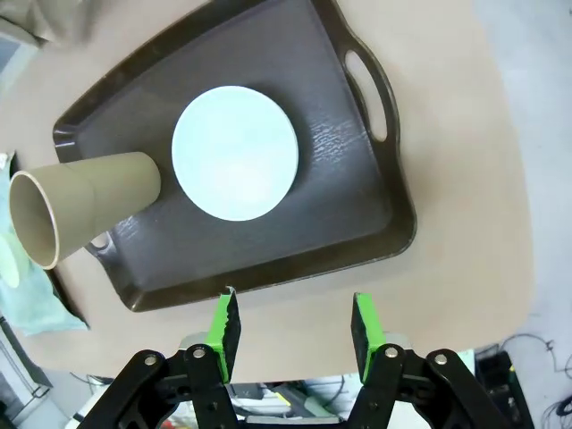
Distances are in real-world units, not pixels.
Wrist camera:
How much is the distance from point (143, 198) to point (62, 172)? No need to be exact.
11 centimetres
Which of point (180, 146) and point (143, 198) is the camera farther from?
point (143, 198)
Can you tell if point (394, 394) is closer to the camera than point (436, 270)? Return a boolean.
true
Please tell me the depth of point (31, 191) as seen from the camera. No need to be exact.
24 centimetres
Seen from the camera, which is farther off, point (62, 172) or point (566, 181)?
point (566, 181)
